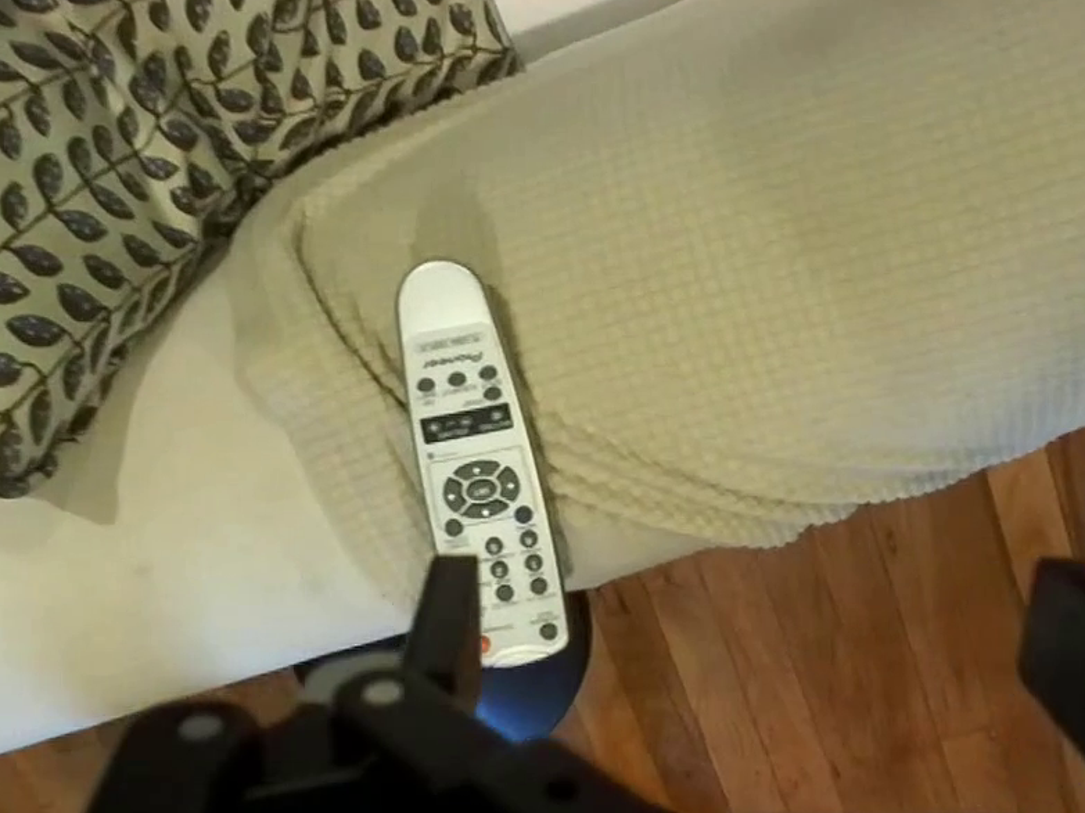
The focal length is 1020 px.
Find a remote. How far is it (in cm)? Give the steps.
Pixel: (466, 409)
Endpoints: (430, 262), (523, 663)
Size in the image = √((523 - 430)² + (663 - 262)²) = 412 px
True size ≈ 16.6 cm
Distance = focal length × true size / size in the image = 1020 × 16.6 / 412 = 41.1 cm
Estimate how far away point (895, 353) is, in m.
0.393
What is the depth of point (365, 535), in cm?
42.6
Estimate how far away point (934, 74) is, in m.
0.384
